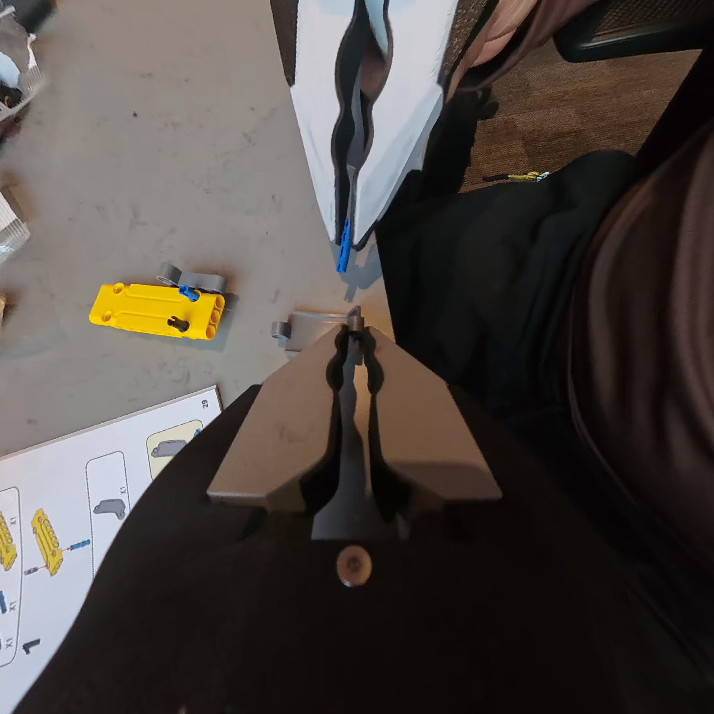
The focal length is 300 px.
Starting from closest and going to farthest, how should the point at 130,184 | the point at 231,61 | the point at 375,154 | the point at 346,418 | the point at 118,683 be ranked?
1. the point at 118,683
2. the point at 375,154
3. the point at 346,418
4. the point at 130,184
5. the point at 231,61

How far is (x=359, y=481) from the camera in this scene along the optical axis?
0.140m

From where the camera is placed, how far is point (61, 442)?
149mm

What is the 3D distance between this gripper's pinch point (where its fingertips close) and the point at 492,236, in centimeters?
18.9

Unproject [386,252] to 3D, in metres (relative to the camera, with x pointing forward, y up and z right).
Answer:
(0.290, 0.101, 0.029)

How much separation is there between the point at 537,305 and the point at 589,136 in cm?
117.3

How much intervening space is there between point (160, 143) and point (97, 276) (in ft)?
0.317

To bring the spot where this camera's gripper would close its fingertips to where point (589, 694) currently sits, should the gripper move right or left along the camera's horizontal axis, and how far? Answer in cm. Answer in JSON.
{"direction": "right", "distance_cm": 3.0}

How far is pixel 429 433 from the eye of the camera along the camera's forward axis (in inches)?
3.10

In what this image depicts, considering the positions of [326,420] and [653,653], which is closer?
[326,420]

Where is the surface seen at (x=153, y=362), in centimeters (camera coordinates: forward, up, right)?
(15.9, -0.3, -10.8)

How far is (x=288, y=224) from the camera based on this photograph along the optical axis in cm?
17.5

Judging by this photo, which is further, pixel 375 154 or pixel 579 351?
pixel 579 351

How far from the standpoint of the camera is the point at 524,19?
172mm

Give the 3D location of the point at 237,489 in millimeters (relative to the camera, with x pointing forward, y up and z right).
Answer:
(65, -29, -26)

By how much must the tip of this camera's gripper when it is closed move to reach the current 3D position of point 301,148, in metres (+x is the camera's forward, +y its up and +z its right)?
(0.036, 0.116, -0.035)

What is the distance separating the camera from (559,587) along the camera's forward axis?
5.1cm

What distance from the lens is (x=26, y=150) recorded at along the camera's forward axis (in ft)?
0.650

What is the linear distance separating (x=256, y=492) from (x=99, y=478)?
0.133 metres

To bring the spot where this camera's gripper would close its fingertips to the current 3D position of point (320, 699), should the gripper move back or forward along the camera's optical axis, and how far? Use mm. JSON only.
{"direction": "back", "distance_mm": 115}

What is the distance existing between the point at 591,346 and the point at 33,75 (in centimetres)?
42.3

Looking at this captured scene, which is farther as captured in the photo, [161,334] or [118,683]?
[161,334]

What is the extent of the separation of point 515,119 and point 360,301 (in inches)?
49.61

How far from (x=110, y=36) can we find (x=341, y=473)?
13.70 inches

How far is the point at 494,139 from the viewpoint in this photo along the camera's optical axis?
0.994m

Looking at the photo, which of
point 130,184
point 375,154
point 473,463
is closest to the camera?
point 473,463

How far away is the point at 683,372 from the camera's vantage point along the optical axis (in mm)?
159
